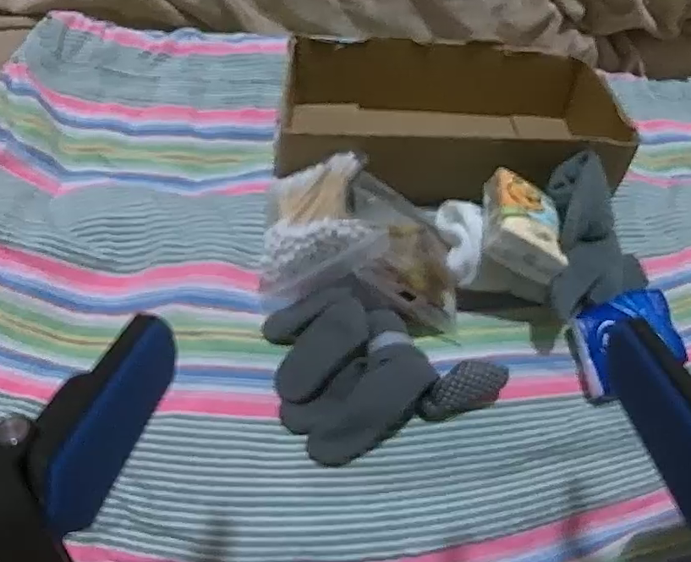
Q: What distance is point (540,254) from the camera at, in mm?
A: ~266 mm
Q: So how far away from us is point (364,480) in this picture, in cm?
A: ~24.6 cm
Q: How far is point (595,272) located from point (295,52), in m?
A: ~0.268 m
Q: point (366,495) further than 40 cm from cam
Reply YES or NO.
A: NO
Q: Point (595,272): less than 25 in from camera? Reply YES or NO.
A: YES
